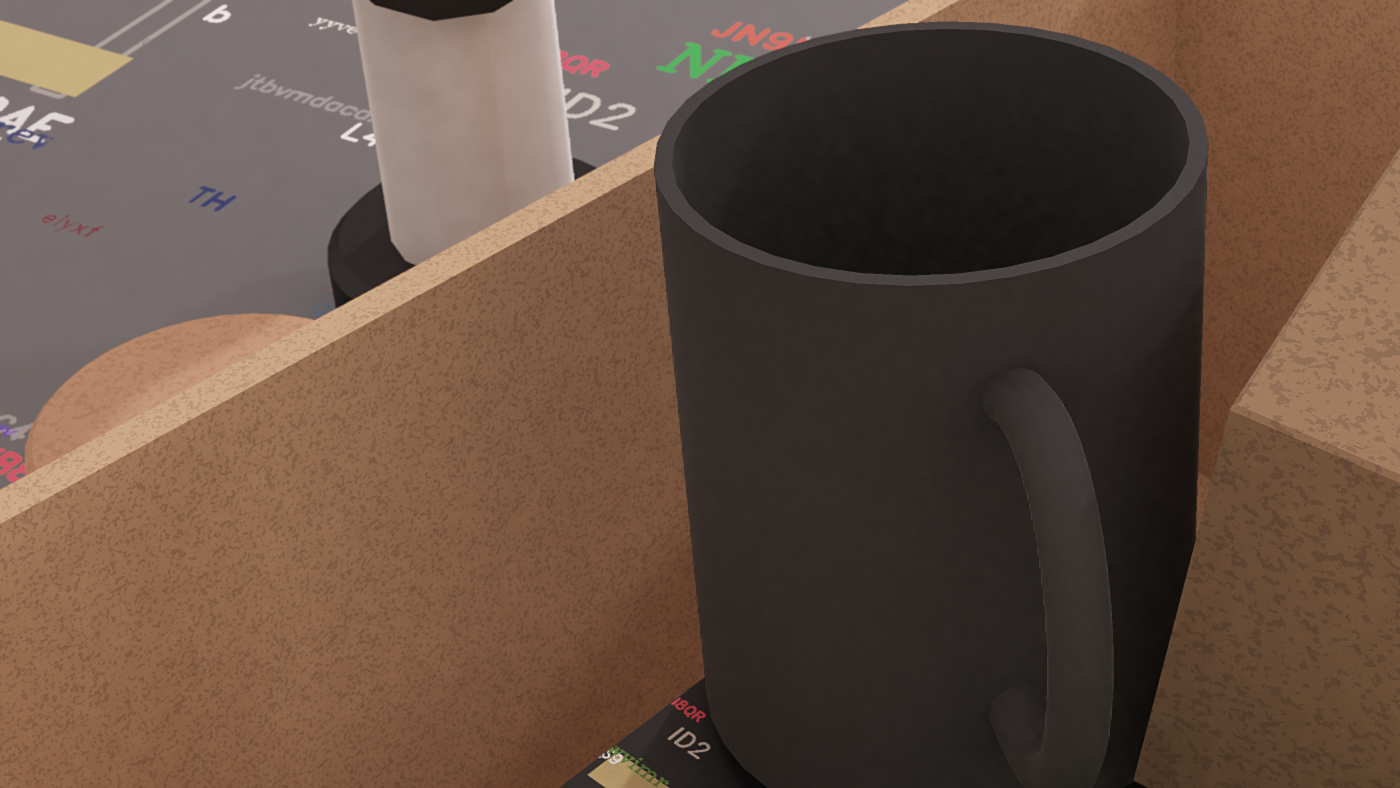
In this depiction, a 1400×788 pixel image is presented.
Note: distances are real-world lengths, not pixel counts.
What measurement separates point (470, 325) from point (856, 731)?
11.3 cm

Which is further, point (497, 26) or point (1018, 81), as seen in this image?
point (497, 26)

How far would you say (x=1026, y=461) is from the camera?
1.280 feet

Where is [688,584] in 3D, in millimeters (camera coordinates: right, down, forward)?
(-3, 42, 583)

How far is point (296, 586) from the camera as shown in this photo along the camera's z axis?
497 millimetres

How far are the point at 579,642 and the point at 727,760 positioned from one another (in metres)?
0.09

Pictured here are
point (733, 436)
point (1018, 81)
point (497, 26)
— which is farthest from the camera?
point (497, 26)

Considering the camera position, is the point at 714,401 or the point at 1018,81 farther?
the point at 1018,81

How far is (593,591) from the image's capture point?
560 millimetres

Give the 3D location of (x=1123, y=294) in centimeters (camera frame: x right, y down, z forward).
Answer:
(6.6, -1.5, 40.8)

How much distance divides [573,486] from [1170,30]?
195 millimetres

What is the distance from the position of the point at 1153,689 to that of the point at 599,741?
16.2 cm

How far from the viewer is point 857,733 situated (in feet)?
1.48

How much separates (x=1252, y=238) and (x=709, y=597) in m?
0.23

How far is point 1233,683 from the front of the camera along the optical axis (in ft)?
1.39

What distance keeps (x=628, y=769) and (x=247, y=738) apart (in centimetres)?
7.6

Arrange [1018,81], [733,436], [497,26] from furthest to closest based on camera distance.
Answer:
1. [497,26]
2. [1018,81]
3. [733,436]

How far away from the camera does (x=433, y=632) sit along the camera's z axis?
53.0cm

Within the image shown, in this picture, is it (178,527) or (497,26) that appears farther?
(497,26)

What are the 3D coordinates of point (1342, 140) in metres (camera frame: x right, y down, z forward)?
(0.148, -0.058, 0.607)

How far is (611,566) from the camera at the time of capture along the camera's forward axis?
22.09 inches

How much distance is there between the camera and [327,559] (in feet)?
1.64

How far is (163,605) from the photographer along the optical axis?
47.5 centimetres
